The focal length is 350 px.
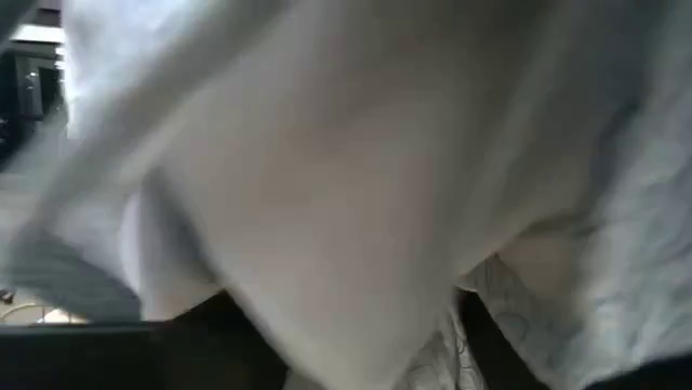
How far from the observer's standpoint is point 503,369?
75 mm

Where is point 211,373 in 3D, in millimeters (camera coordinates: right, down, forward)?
(-18, 23, 47)

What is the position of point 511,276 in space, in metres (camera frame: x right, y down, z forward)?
(0.037, 0.018, 0.079)

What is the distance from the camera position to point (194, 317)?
61mm

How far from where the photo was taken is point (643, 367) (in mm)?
44

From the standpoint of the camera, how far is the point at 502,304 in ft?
0.246

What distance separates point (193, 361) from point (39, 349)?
0.015m

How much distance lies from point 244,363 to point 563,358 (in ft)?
0.175

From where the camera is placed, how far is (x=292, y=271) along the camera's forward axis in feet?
0.237

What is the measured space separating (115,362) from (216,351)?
14mm

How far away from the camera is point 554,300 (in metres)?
0.068

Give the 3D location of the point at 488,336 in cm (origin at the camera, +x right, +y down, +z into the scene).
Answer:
(3.2, 3.2, 8.1)

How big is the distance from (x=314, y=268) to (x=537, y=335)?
4.4cm

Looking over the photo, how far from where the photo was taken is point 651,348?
0.144 feet

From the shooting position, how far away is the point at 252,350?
6.3 cm

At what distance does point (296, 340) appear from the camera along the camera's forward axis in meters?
0.072
